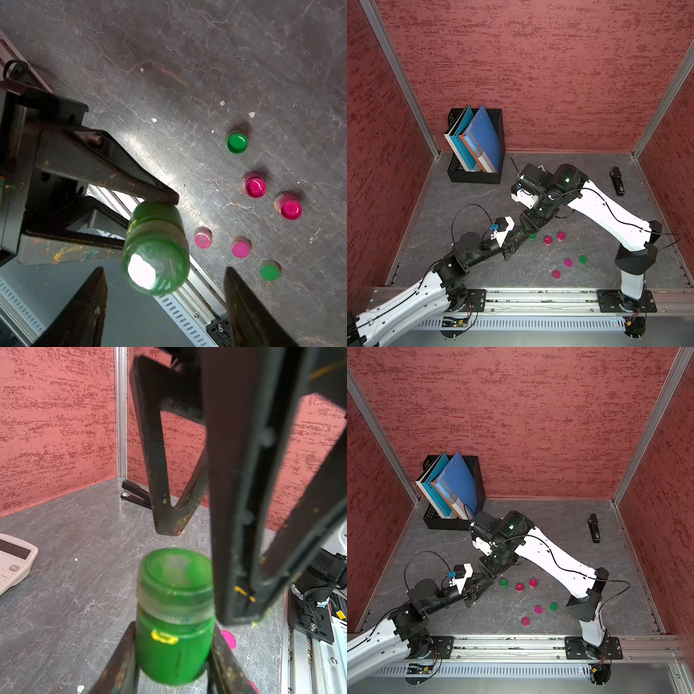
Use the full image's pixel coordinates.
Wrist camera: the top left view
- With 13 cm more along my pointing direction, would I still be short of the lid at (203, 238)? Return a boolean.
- True
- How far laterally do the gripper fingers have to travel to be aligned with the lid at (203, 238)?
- 6.7 cm to the right.
